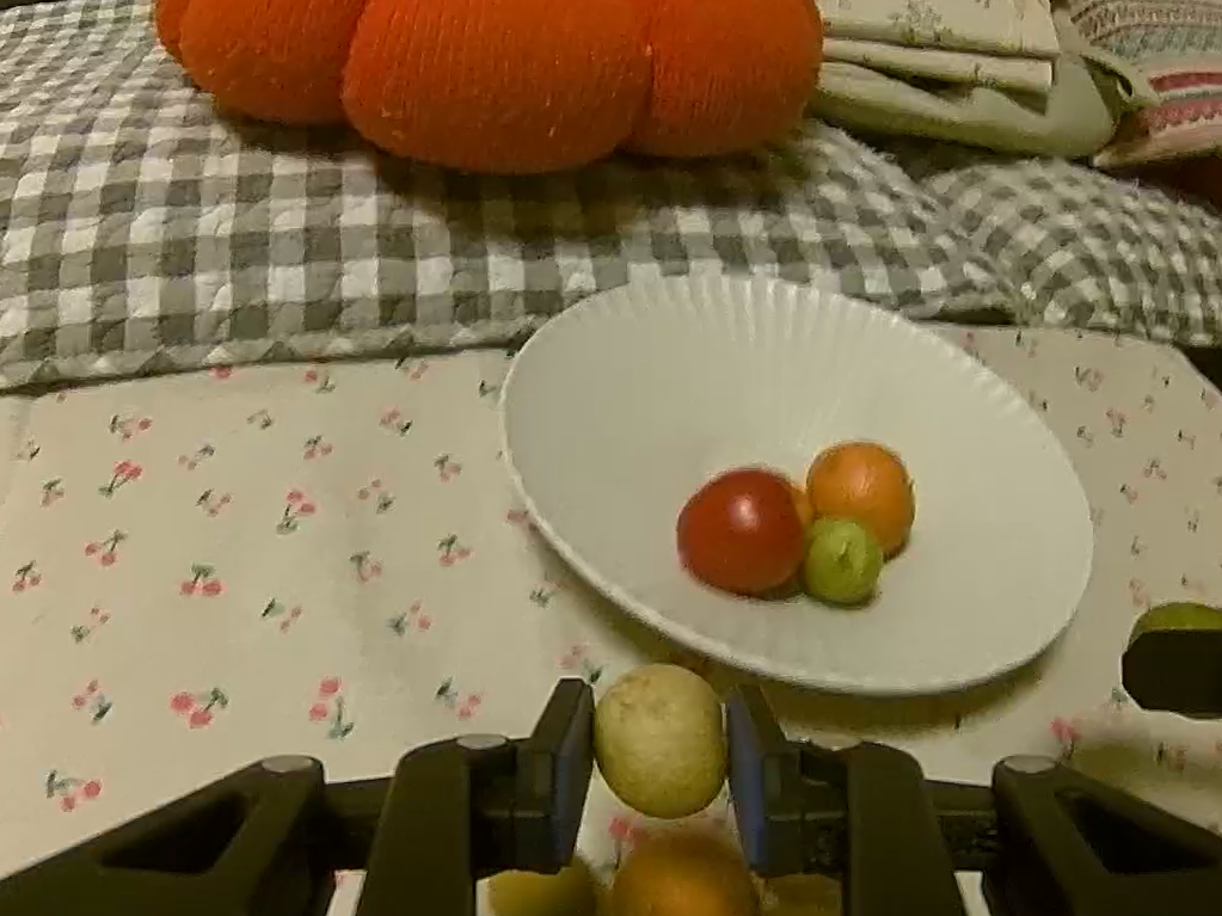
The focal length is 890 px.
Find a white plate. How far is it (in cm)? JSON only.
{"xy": [656, 388], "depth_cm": 34.5}
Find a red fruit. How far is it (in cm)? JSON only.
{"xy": [742, 539], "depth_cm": 26.1}
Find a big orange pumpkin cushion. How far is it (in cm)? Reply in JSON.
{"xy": [477, 43], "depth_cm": 31.5}
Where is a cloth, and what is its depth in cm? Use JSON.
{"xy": [5, 626], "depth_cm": 22.9}
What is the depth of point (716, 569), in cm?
26.5
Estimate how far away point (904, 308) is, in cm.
42.4
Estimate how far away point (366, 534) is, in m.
0.286
